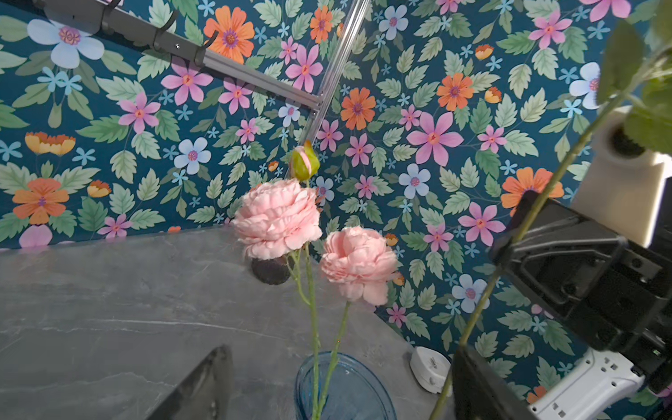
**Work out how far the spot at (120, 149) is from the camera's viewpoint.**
Roughly 59.4cm from the viewpoint.

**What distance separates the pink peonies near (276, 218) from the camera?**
The camera is 24.1cm from the pink peonies near (276, 218).

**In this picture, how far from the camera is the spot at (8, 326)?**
Somewhere near 42.5cm.

